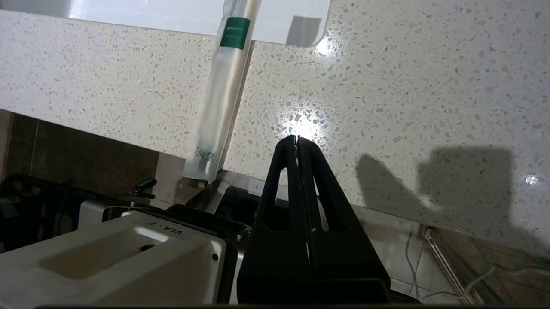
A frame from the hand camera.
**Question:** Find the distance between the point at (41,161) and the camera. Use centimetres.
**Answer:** 86.3 cm.

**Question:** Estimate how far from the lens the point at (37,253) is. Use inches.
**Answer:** 12.2 in.

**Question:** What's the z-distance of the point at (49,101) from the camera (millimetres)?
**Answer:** 352 mm.

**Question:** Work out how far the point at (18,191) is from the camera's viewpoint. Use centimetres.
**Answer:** 54.6 cm.

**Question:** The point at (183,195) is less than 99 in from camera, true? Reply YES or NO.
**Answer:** YES.

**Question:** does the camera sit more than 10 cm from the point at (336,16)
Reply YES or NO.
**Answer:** YES.

